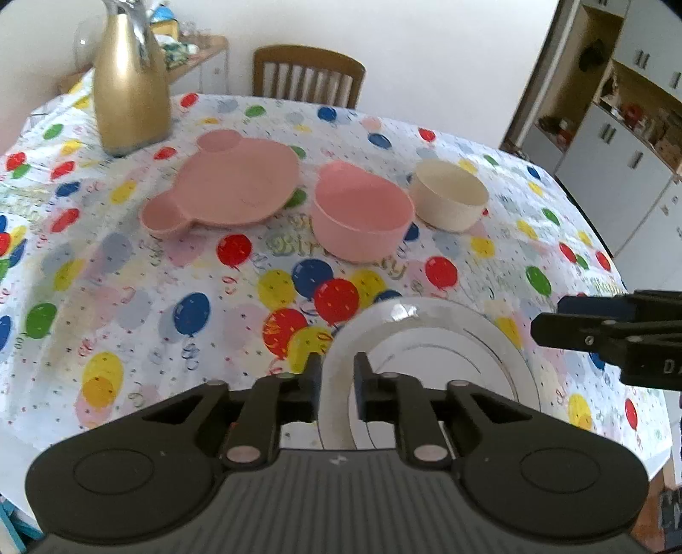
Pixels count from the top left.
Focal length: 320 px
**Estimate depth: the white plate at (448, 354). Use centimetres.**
27.4 centimetres

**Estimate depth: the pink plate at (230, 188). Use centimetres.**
39.6 centimetres

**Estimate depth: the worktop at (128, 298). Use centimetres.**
27.2 centimetres

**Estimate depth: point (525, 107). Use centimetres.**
243.5 centimetres

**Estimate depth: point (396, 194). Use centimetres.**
36.2 centimetres

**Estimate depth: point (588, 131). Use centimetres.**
173.5 centimetres

